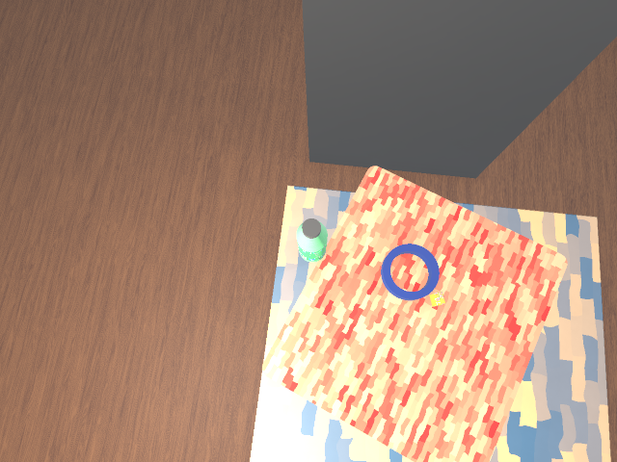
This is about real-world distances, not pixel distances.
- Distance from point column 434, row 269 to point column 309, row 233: 0.27 m
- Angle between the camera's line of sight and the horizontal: 76°
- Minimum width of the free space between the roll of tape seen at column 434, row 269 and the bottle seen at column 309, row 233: 0.11 m
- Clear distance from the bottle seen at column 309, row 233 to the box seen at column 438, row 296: 0.21 m
